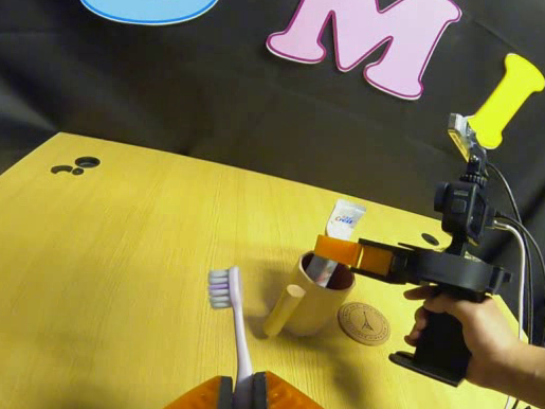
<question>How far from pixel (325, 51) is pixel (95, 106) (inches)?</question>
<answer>Looks like 19.2 in.</answer>
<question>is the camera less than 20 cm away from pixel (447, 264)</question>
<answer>nope</answer>
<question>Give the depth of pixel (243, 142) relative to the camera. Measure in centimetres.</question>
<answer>The depth is 73.0 cm.</answer>
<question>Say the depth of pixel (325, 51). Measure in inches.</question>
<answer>23.4 in from the camera.</answer>
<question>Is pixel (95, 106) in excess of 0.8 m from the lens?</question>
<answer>nope</answer>
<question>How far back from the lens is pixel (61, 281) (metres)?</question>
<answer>Around 0.359 m.</answer>
